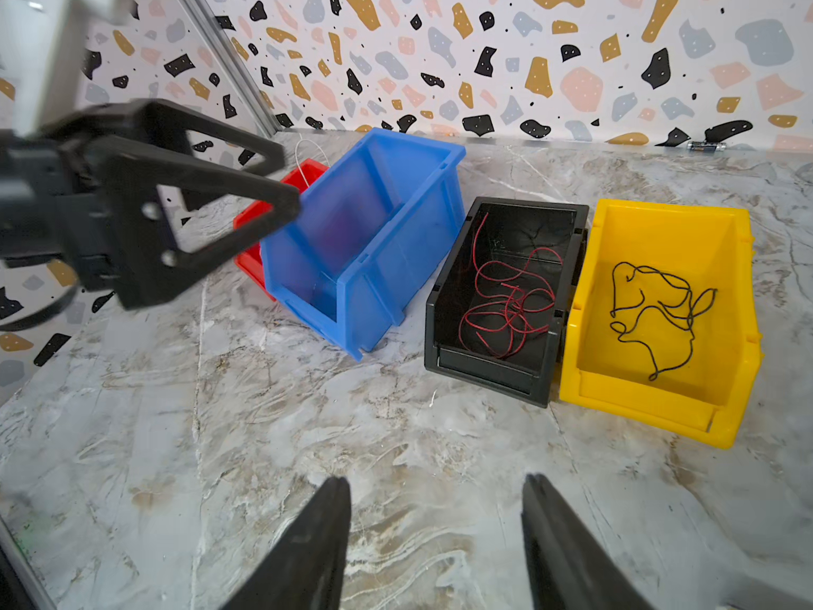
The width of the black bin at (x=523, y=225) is 12.1 cm.
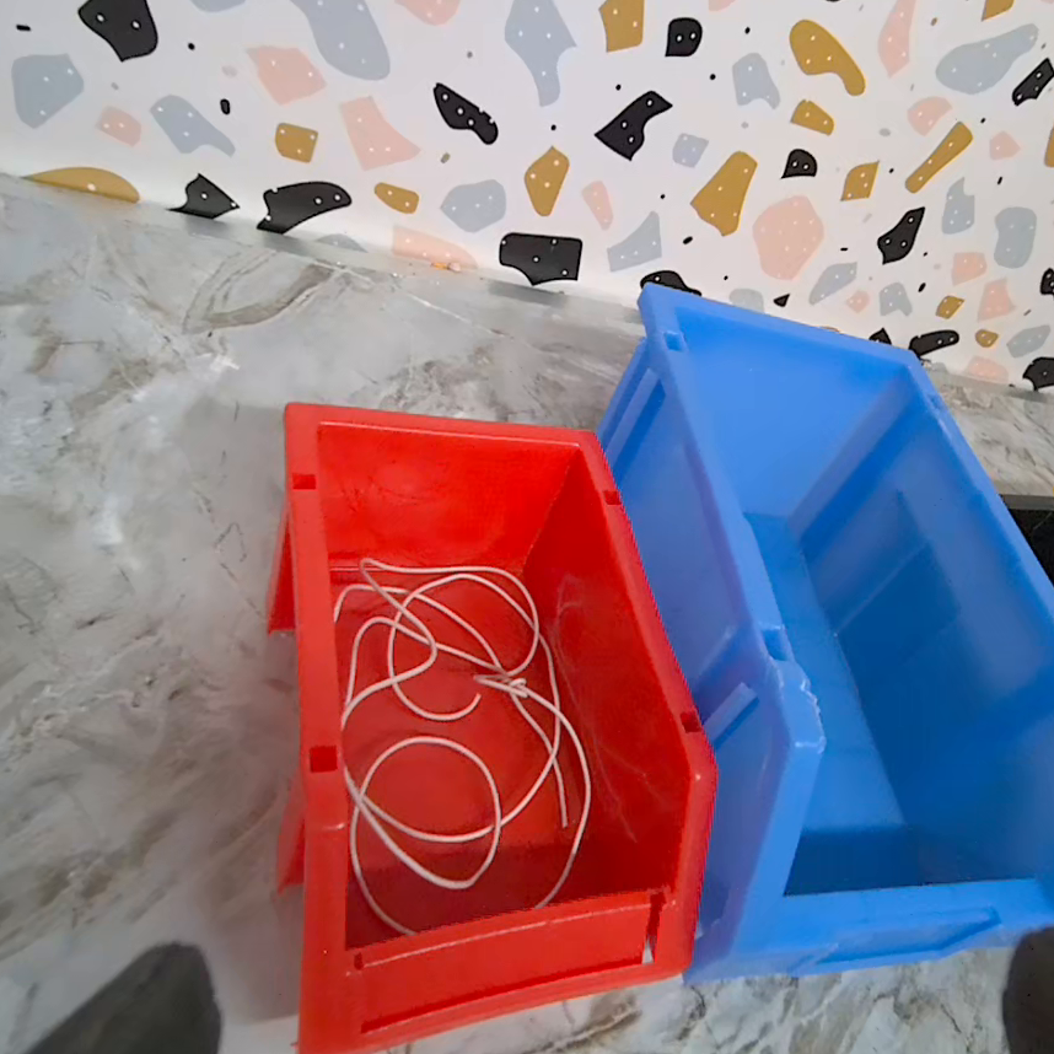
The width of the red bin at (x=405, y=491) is 12.0 cm.
